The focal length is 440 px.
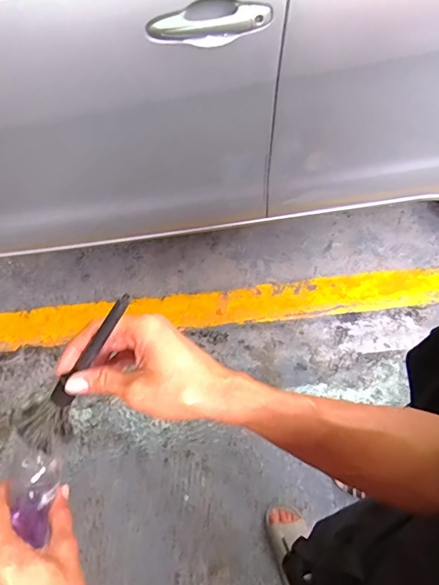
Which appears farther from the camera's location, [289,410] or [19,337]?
[19,337]

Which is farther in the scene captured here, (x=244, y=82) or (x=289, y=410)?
(x=244, y=82)

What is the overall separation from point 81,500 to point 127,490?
0.162 metres

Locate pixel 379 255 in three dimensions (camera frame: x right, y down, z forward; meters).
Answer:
(0.722, -0.169, 1.949)

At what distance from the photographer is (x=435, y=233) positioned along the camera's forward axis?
6.610 ft

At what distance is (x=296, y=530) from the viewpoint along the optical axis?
1.328 metres

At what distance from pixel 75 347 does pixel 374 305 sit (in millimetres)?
1604

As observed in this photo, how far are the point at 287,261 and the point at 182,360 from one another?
159.9cm

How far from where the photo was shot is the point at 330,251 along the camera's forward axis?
6.381 ft

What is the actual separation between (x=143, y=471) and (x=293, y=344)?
2.288 ft

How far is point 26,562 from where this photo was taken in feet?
1.191

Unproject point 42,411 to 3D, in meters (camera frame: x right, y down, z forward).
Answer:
(-0.156, 0.105, 0.402)

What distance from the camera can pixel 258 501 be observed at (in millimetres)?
1508

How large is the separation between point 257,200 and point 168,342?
118.6 cm

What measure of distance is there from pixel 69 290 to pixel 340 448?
5.304 ft

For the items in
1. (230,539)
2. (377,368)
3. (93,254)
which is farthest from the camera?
(93,254)

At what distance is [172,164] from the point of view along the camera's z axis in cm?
138.3

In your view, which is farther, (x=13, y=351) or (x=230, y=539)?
(x=13, y=351)

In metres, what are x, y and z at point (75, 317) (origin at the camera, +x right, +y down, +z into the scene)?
(-0.568, 0.097, 1.770)

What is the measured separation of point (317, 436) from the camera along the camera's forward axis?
0.384 metres

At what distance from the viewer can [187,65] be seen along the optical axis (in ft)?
3.533

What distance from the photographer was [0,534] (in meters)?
0.372

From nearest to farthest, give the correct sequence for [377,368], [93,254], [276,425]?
[276,425], [377,368], [93,254]
